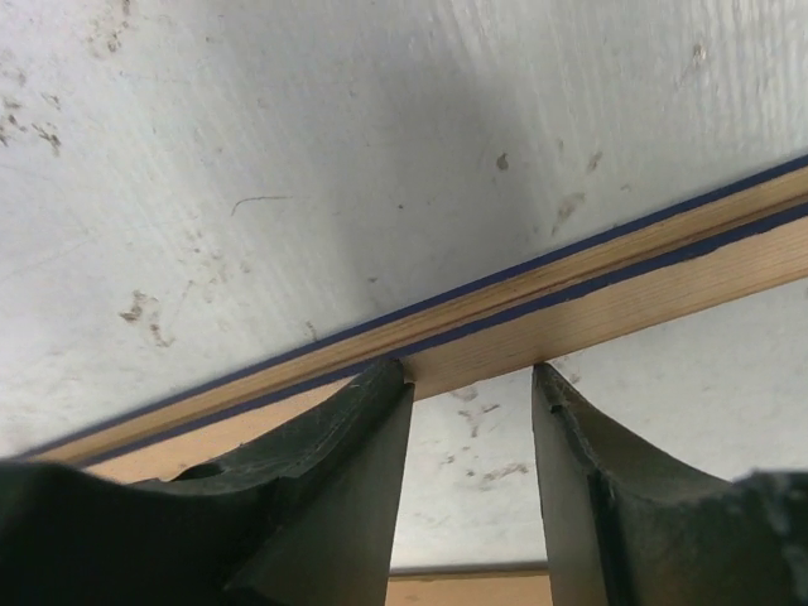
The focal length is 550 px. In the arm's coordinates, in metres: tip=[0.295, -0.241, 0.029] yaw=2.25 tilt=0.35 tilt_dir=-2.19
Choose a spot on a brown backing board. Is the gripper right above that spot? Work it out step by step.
Brown backing board: at (568, 327)
Spot straight below the gripper: (474, 336)
Error right in the image ≈ 0.028 m
Error up in the image ≈ 0.004 m
Image right, in the arm's axes = (cos(yaw), sin(yaw)) = (cos(2.25), sin(2.25)) = (-0.628, 0.778)
Image up, in the arm's axes = (-sin(yaw), cos(yaw)) = (-0.778, -0.628)
Move = error right · image right + error up · image up = 0.028 · (-0.628, 0.778) + 0.004 · (-0.778, -0.628) = (-0.021, 0.019) m
New position = tip + move = (0.295, -0.241) + (-0.021, 0.019) = (0.274, -0.222) m
Length of the move = √((-0.021)² + 0.019²) = 0.028 m
Lined up (within 0.02 m)? 0.028 ≥ 0.02, so no
